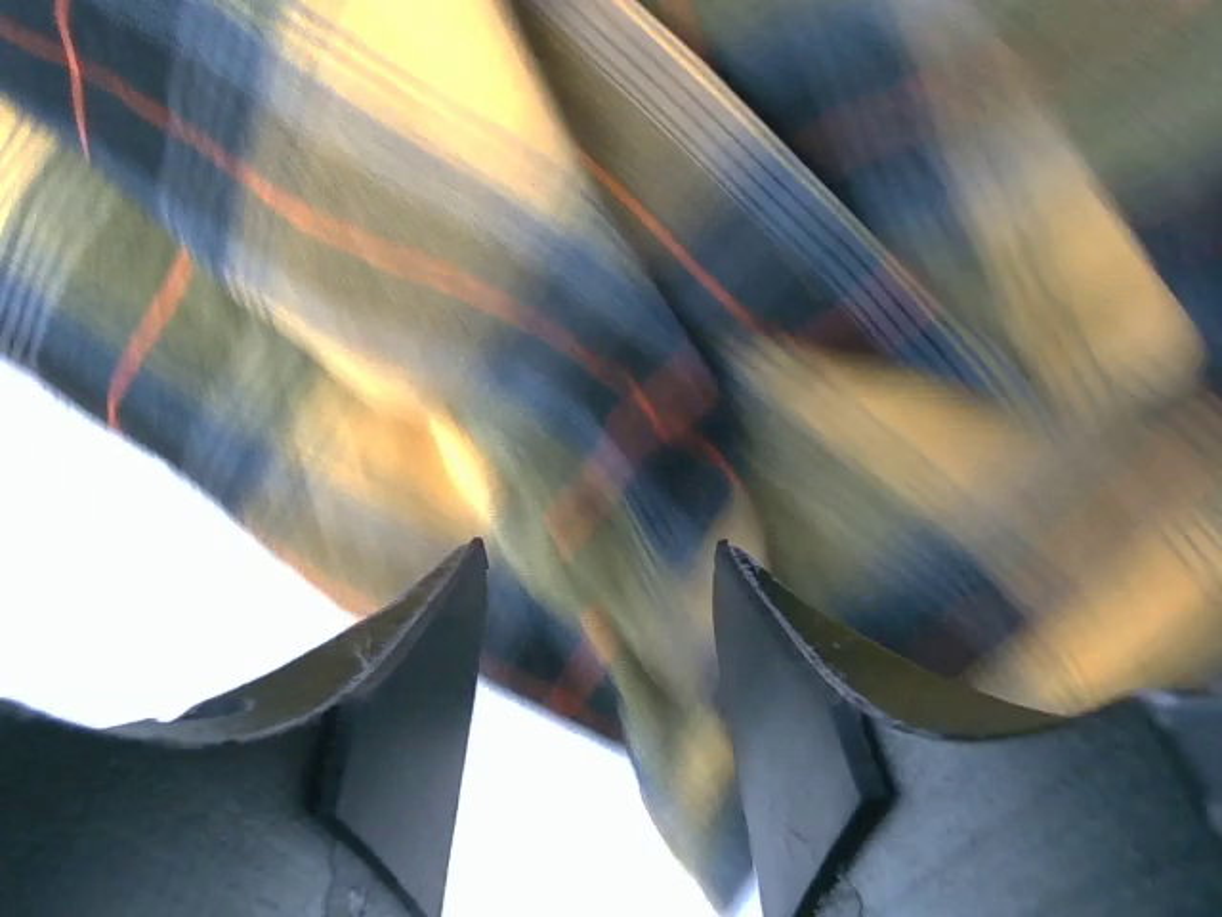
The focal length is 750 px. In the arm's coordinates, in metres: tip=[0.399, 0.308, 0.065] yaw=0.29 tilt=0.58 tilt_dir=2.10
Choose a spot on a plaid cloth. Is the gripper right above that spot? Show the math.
Plaid cloth: pixel (608, 287)
Going straight down, the gripper lands at: (611, 527)
Gap right in the picture ~ 0.000 m
Gap up in the picture ~ 0.053 m
Picture right, in the arm's axes = (cos(yaw), sin(yaw)) = (cos(0.29), sin(0.29)) = (0.958, 0.286)
Picture up, in the arm's axes = (-sin(yaw), cos(yaw)) = (-0.286, 0.958)
Move = gap right * picture right + gap up * picture up = 0.000 * (0.958, 0.286) + 0.053 * (-0.286, 0.958) = (-0.015, 0.051) m
Goal = tip + move = (0.399, 0.308) + (-0.015, 0.051) = (0.384, 0.359) m
Distance to move = sqrt((-0.015)**2 + 0.051**2) = 0.053 m
Lined up (within 0.02 m)? 0.053 >= 0.02, so no
